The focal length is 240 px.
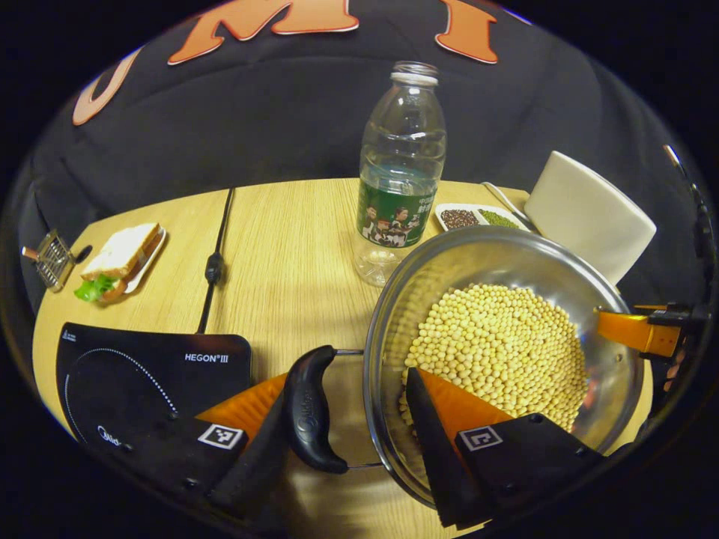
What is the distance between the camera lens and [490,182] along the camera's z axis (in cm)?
41.9

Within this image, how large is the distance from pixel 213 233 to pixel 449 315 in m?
0.32

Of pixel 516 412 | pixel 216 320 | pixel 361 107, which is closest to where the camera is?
pixel 516 412

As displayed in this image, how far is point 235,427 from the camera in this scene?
0.06 metres

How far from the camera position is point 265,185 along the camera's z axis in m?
0.39

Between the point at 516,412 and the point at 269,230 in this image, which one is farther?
the point at 269,230

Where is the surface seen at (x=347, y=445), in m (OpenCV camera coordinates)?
(-0.008, 0.151, 0.135)

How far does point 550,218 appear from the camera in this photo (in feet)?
0.94

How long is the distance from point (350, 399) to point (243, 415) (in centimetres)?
11.0

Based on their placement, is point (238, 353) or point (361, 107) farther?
point (361, 107)

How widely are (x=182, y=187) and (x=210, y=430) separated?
50.9 cm

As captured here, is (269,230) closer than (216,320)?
No

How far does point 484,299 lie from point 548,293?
86 mm

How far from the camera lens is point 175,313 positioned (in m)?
0.20

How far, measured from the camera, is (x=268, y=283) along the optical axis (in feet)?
0.79

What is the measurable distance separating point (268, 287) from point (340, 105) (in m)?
0.33

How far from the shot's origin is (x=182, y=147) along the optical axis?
29.6 cm

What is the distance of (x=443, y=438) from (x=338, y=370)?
0.13 metres

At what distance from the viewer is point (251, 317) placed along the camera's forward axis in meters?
0.21

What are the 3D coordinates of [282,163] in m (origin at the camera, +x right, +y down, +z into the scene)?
(-0.140, -0.221, 0.384)

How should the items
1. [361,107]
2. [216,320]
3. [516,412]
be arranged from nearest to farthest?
1. [516,412]
2. [216,320]
3. [361,107]

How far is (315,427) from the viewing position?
7.9 centimetres

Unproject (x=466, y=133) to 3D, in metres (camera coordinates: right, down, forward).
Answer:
(0.189, -0.270, 0.326)
